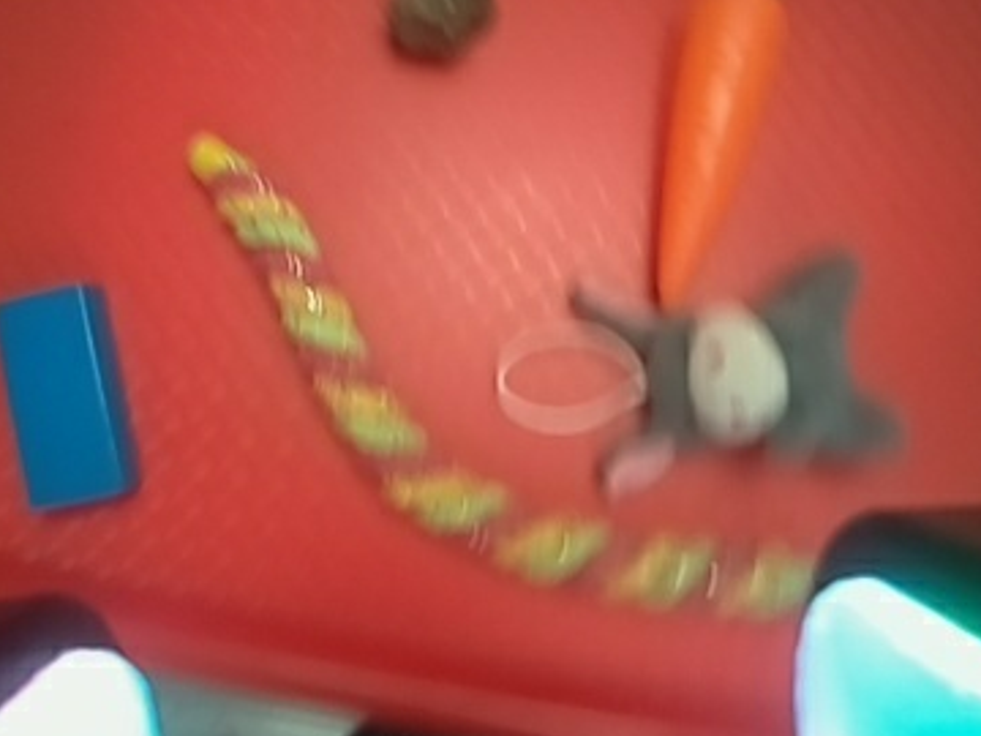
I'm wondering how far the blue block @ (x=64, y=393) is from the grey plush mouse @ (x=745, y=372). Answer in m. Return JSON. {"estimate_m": 0.197}
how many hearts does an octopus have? An octopus has three hearts.
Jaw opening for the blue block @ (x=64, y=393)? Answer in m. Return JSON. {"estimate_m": 0.034}
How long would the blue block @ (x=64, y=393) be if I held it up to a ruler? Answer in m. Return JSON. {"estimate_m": 0.063}
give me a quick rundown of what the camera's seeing A blurry wrist-cam view of a blue block, an orange carrot, a grey plush animal, a clear ring, a curved yellow-green striped thing and a dark brownish lump, with gripper fingers at the bottom corners.
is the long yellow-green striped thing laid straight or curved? It's lying in a curve.
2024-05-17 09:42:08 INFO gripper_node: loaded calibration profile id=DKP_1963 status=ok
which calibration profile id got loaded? The loaded profile id is DKP_1963.
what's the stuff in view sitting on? It's all on a red, lightly textured surface.
